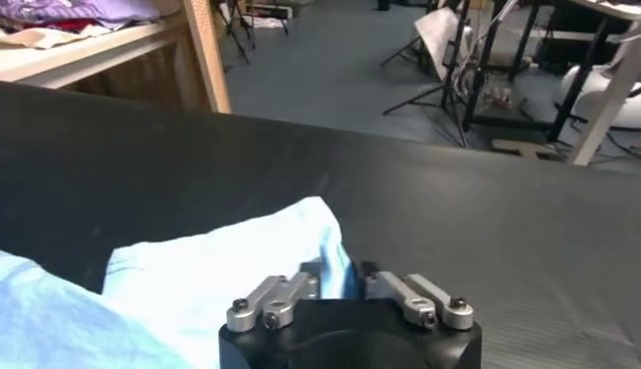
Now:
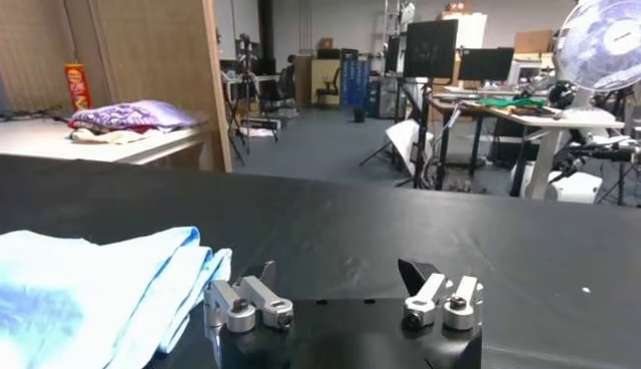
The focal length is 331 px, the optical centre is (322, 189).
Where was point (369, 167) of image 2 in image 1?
[390, 69]
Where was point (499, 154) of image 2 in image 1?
[548, 54]
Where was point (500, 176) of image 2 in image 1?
[545, 83]
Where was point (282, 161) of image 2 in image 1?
[293, 60]
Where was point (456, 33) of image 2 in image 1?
out of view
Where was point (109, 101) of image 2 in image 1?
out of view
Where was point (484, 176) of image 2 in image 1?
[525, 83]
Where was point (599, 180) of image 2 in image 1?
out of view
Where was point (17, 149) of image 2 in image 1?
out of view
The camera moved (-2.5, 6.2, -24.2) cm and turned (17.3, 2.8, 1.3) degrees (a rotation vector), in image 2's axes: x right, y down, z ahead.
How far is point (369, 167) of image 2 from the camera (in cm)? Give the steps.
Same point in image 1: (390, 69)
Lens distortion: small
With the camera's turn undone = (390, 69) rotated by (-17.3, -2.8, -1.3) degrees = (368, 173)
Disparity in y = 173 - 167 = 6 px, too small to triangulate
Estimated depth ≈ 334.0 cm
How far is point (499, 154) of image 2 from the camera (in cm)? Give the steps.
Same point in image 1: (548, 54)
Lens distortion: small
With the camera's turn undone = (548, 54) rotated by (-17.3, -2.8, -1.3) degrees = (508, 159)
Disparity in x = 508 - 499 = 9 px, too small to triangulate
Estimated depth ≈ 352.1 cm
